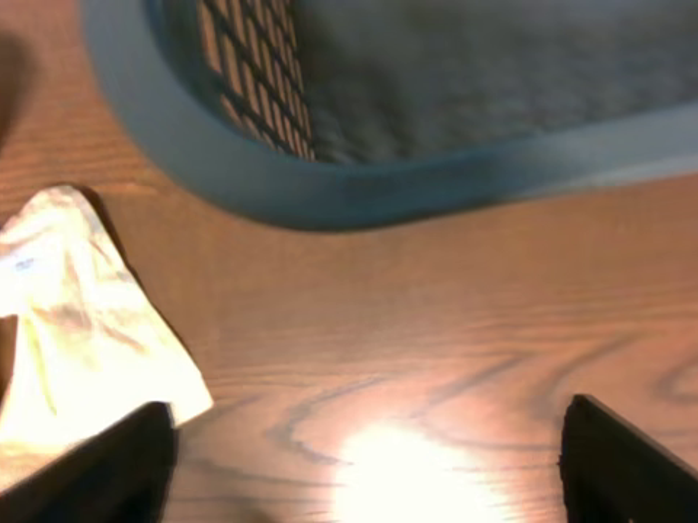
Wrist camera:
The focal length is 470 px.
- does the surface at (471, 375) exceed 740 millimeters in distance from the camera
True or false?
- False.
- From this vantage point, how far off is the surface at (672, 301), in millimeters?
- Looks like 382 millimeters.
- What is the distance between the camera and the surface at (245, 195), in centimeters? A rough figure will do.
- I'd say 12 centimeters.
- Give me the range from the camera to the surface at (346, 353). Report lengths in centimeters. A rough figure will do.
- It's about 39 centimeters away.
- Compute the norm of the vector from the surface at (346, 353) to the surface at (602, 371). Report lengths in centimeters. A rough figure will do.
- Best guess: 21 centimeters.
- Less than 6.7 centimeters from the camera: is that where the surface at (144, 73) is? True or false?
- False.
